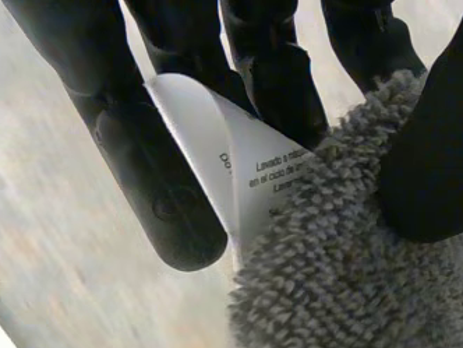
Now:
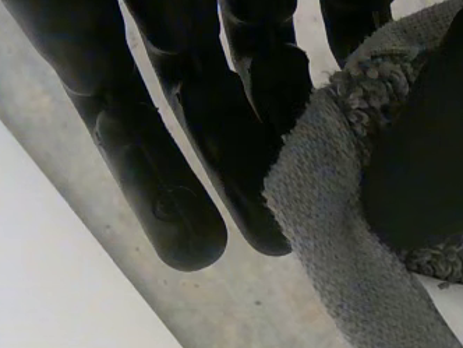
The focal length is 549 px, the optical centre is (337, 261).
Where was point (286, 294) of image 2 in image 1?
[169, 324]
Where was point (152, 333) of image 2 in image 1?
out of view
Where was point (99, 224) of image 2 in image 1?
out of view
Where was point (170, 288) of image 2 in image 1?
[34, 310]
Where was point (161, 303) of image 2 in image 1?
[21, 326]
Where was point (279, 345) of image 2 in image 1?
out of view
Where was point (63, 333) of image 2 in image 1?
out of view
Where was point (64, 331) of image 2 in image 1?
out of view
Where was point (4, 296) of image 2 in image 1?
out of view
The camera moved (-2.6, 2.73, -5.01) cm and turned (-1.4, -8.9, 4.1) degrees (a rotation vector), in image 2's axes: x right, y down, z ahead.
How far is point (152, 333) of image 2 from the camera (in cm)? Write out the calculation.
Same point in image 1: out of view, so can't triangulate
Depth by eye: about 72.3 cm
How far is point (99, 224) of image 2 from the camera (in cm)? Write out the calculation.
Same point in image 1: out of view, so can't triangulate
Depth by eye: about 77.6 cm
